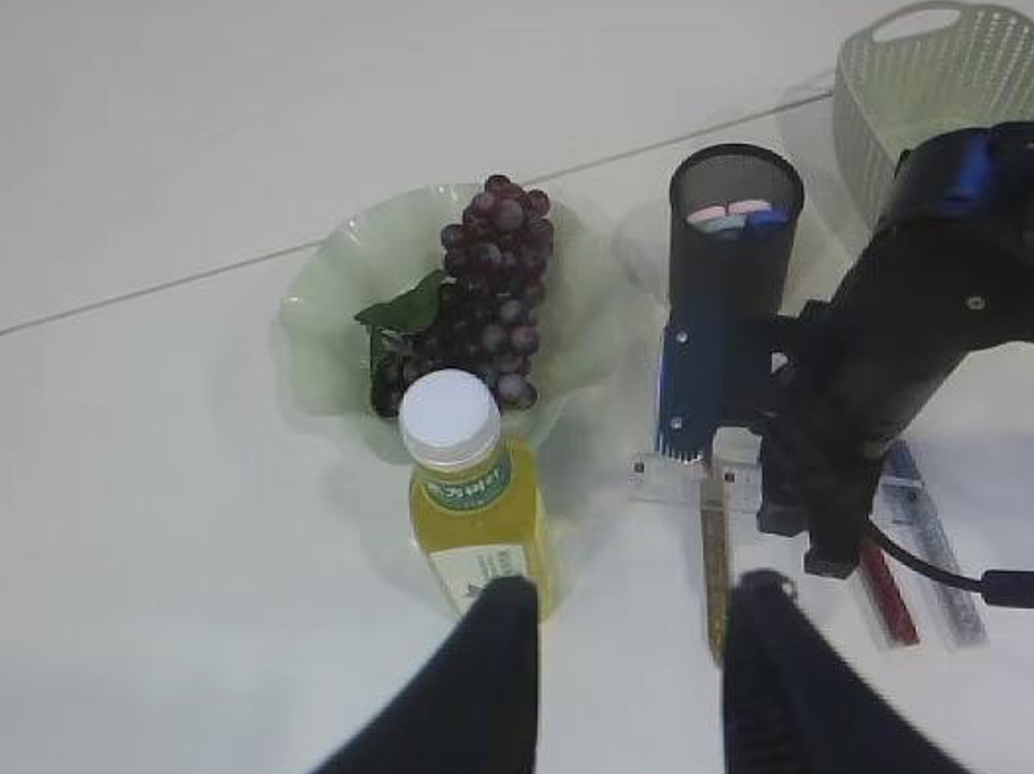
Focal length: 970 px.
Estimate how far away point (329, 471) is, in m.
0.616
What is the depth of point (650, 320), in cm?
67.2
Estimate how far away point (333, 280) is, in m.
0.644
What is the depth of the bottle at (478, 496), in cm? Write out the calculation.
Physical size ≈ 5.9 cm
Edge pixels: (410, 509), (536, 486)
Apparent size = √((536 − 410)² + (509 − 486)²) = 128 px
Depth = focal length × physical size ÷ apparent size = 970 × 5.9 ÷ 128 = 44.7 cm
